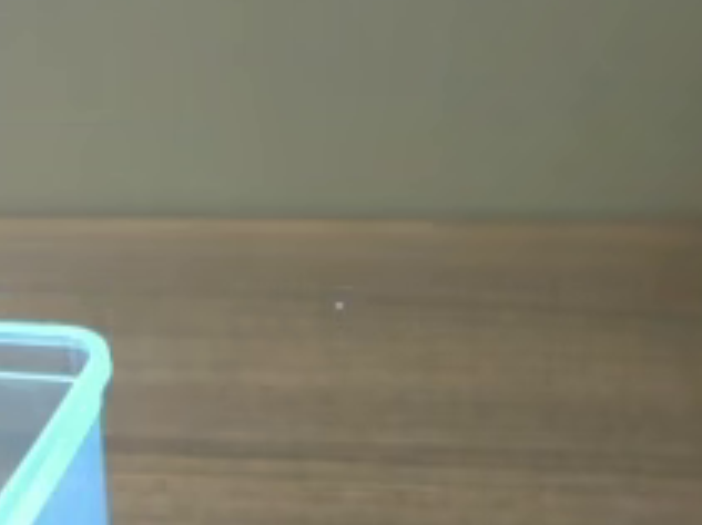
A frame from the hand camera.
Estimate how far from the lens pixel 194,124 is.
0.622 metres.
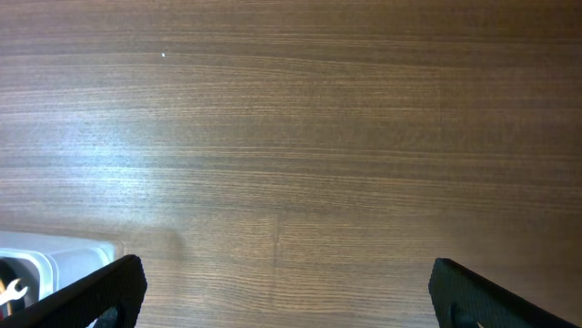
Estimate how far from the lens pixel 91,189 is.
0.333 metres.
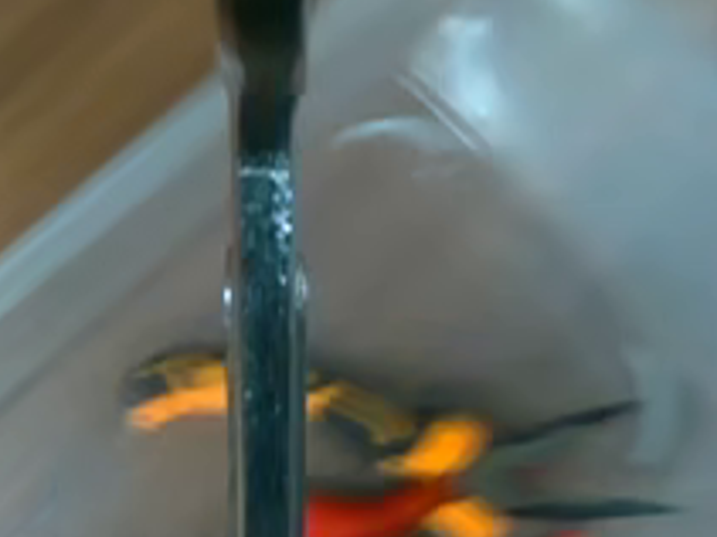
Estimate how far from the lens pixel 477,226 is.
0.369 metres.
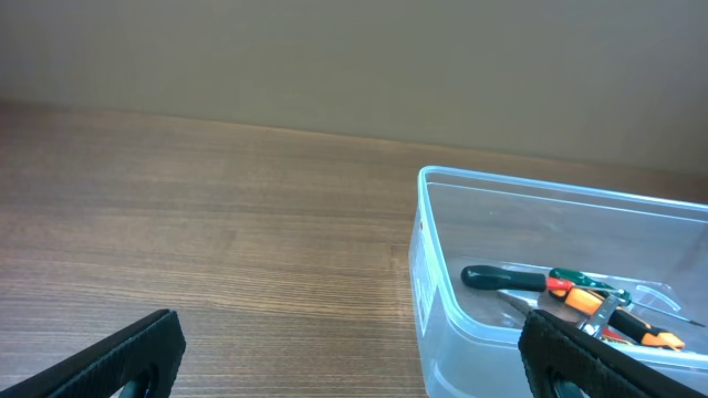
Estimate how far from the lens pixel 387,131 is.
0.611 metres.
